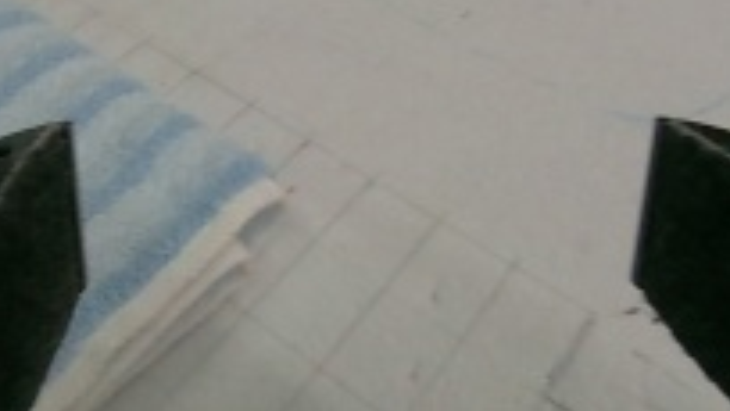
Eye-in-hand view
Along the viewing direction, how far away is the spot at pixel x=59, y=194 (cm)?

Approximately 9.3 cm.

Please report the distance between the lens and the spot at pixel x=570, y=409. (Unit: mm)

The depth is 164 mm.

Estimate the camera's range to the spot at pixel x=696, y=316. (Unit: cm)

9.8 cm from the camera.

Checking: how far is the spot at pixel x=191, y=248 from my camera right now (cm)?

Looks like 16.7 cm.

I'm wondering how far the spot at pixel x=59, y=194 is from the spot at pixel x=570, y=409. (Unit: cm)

Approximately 11.3 cm.

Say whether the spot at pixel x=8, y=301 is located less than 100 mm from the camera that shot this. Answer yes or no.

yes

